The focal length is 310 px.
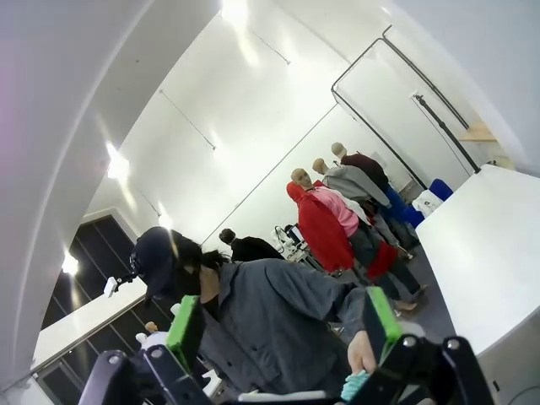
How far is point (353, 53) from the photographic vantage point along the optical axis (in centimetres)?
467.2

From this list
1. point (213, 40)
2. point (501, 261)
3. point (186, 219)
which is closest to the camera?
point (501, 261)

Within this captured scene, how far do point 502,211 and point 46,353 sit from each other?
268.56 inches

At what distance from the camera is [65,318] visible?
5.024 meters

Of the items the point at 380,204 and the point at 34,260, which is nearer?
the point at 34,260

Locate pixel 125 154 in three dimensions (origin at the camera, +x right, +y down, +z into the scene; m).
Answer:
(-3.313, -1.254, 6.288)

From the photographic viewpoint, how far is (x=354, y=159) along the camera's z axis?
3.441 metres

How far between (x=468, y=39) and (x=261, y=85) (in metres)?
4.651

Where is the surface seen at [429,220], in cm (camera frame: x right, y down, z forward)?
(87.2, 5.8, 151.4)

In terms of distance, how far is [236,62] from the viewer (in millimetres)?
5180

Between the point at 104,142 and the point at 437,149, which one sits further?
the point at 437,149

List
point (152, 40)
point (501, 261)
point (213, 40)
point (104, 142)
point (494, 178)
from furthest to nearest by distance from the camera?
1. point (213, 40)
2. point (104, 142)
3. point (152, 40)
4. point (494, 178)
5. point (501, 261)

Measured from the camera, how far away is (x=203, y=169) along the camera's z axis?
5919 millimetres

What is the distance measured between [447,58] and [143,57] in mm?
1580

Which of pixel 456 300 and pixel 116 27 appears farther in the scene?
pixel 116 27

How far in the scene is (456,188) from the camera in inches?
129.22

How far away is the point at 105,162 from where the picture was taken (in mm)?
1770

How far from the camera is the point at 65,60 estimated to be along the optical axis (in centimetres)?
112.7

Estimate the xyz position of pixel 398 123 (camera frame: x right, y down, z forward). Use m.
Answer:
(1.527, -1.035, 3.324)

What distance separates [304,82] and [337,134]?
109.9 centimetres

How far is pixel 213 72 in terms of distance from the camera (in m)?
5.336

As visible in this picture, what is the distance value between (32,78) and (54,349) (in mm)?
5727

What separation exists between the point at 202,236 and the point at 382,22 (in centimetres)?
545.1
